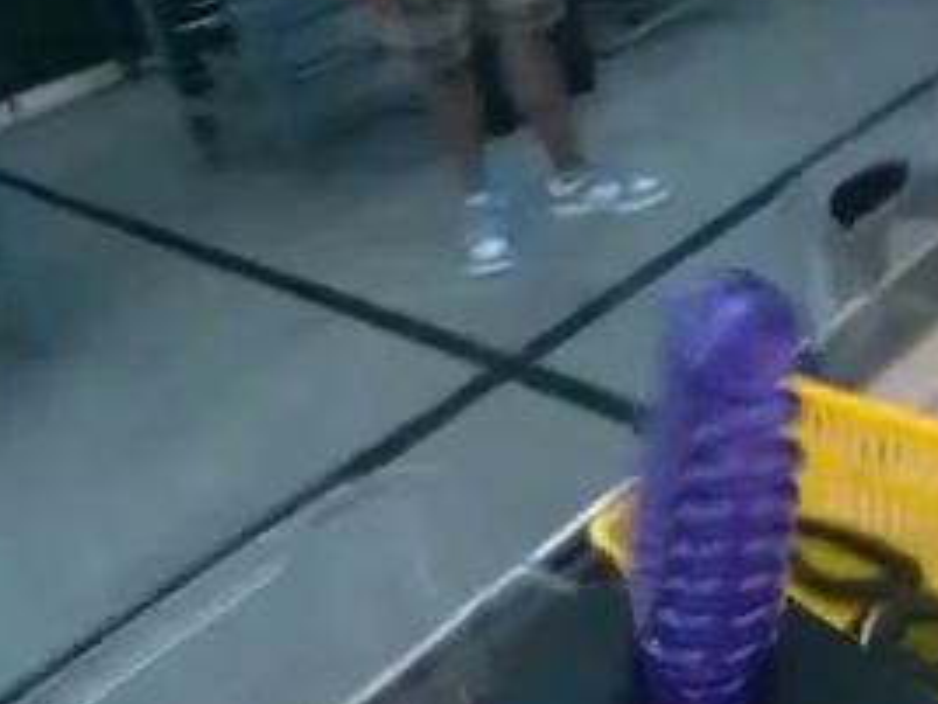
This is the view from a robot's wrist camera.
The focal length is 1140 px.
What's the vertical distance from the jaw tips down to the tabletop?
The tips are 218 mm up.
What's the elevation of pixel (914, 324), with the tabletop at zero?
It's 0 mm up.
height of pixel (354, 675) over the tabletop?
It's 31 mm up.
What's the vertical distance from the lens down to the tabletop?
It's 296 mm up.
